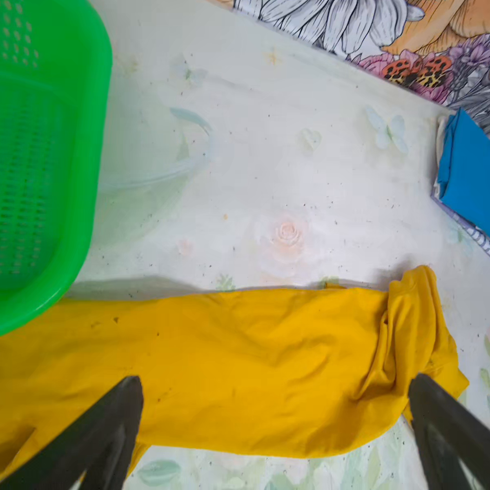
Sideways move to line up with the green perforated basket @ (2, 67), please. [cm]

Should be 25.8 cm to the left.

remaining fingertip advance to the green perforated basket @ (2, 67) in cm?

Around 24.3 cm forward.

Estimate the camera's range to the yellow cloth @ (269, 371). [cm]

The camera is 31.1 cm from the yellow cloth @ (269, 371).

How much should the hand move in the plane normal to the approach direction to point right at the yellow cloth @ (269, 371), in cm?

The in-plane displacement from the gripper axis to the yellow cloth @ (269, 371) amounts to 0.7 cm to the left and 18.0 cm down.

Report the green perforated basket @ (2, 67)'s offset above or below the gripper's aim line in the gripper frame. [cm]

You need 10.5 cm up.

